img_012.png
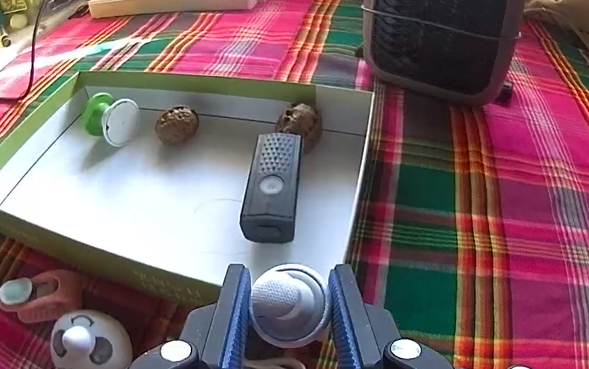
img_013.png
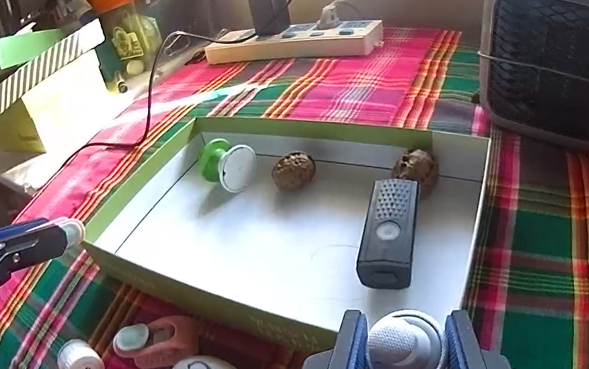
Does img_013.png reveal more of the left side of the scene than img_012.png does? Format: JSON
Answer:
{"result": "yes"}
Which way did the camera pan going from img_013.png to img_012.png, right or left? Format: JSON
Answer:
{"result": "right"}
